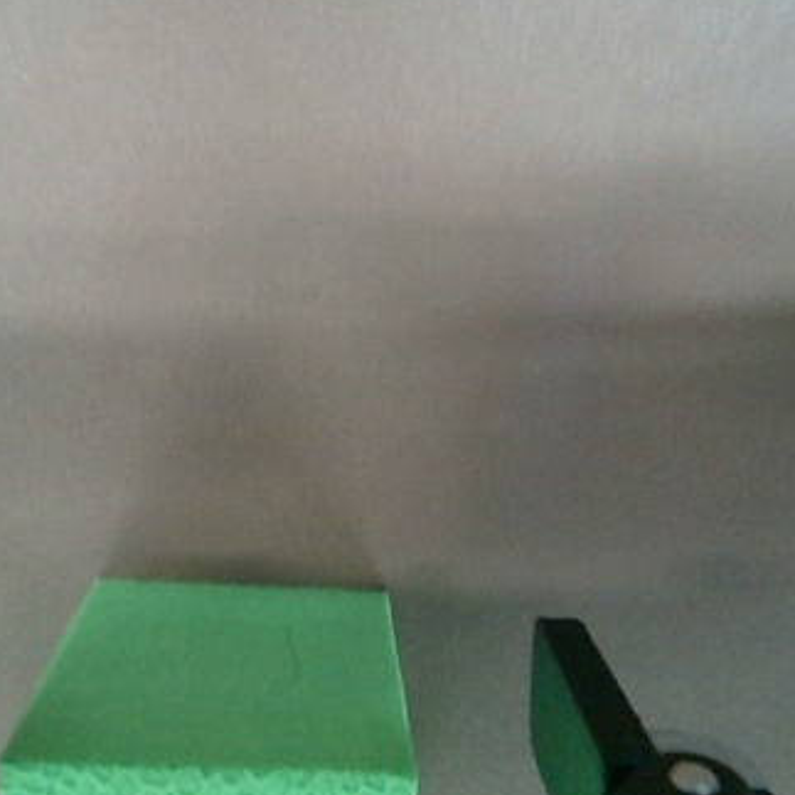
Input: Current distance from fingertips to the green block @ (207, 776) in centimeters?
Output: I estimate 3.3 centimeters.
